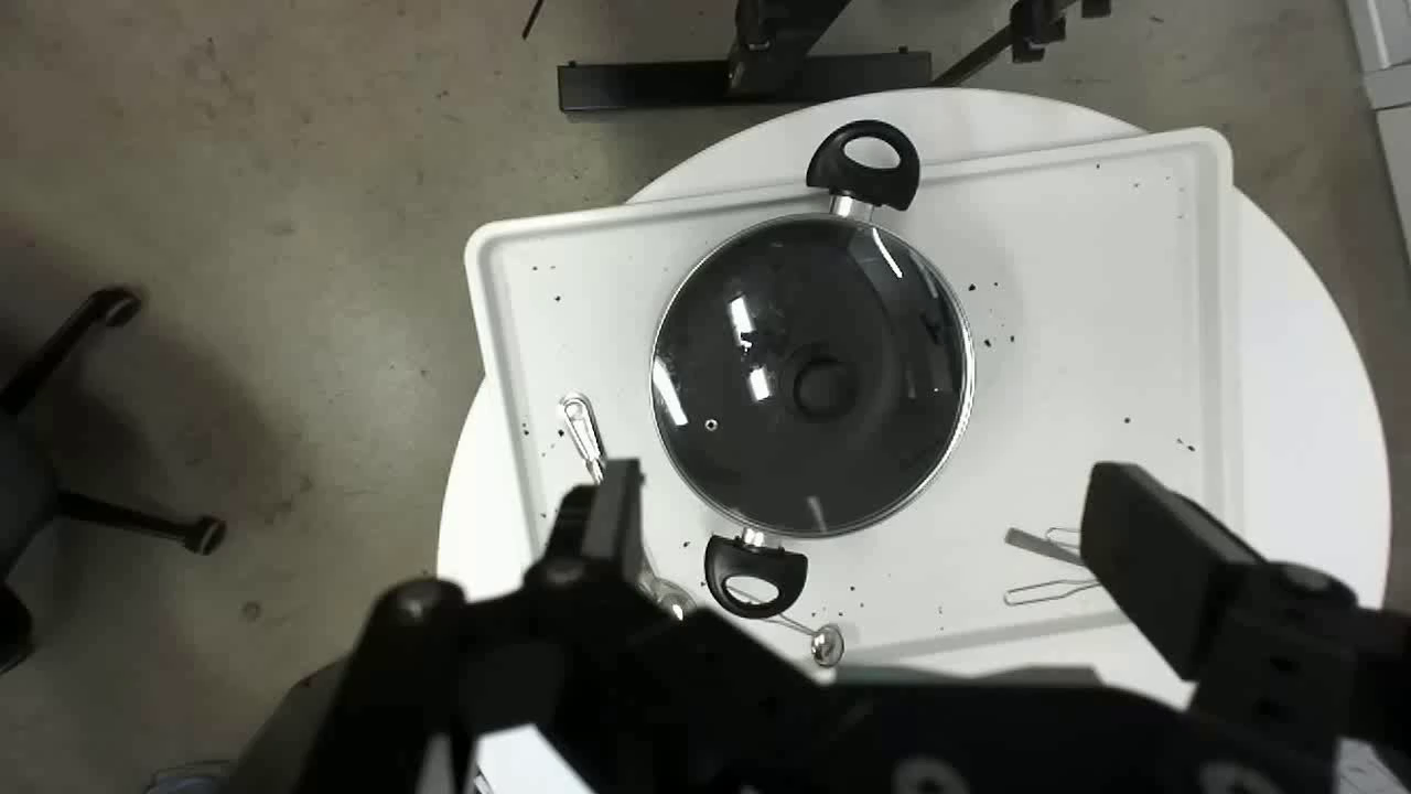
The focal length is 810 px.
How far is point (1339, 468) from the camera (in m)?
0.762
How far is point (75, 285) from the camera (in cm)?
148.0
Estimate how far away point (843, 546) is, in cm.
75.9
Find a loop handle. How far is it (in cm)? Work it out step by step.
Pixel: (761, 562)
Edges: (704, 570), (801, 591)
Apparent size = sqrt((801 - 704)^2 + (591 - 570)^2) = 99 px
True size: about 8.1 cm
Distance from the camera = focal length * true size / apparent size = 810 * 8.1 / 99 = 66.3 cm
